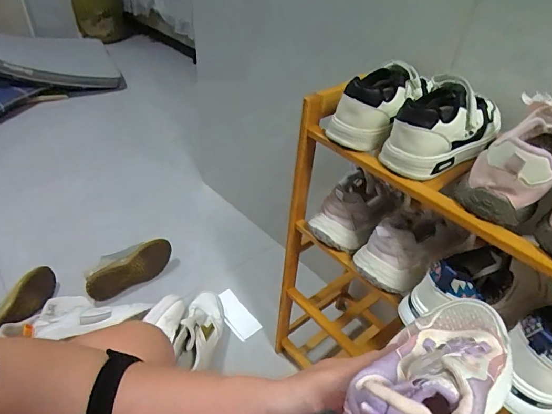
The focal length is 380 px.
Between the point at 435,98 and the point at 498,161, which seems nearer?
the point at 498,161

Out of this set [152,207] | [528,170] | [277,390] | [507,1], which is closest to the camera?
[277,390]

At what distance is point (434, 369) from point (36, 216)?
166.1cm

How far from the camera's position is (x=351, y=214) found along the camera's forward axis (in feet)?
2.009

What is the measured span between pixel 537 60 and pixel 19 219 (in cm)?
172.6

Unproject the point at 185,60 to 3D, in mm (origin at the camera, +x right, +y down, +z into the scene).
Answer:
(-634, -1017, 2651)

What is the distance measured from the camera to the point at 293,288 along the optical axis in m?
0.814

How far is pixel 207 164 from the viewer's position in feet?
4.941

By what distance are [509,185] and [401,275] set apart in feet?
0.695

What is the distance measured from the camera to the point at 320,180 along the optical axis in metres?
1.356

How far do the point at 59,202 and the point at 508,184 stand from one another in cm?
164.3

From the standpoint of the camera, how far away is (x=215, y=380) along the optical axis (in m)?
0.300

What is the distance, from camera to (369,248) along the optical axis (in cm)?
58.8

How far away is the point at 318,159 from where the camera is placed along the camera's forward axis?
4.194 feet

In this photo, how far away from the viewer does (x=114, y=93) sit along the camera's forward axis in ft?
7.136

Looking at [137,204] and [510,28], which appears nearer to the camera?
[510,28]

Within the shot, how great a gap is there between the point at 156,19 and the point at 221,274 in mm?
2060

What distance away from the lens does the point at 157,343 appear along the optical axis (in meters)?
0.433

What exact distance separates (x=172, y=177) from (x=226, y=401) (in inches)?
57.15

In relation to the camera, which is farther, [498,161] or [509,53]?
[509,53]

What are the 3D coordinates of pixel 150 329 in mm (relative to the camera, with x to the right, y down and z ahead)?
(-142, 138, 430)

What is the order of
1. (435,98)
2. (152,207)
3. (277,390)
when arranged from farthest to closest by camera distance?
(152,207) > (435,98) > (277,390)

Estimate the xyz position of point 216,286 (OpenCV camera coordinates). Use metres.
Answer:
(-0.190, 0.251, 1.205)
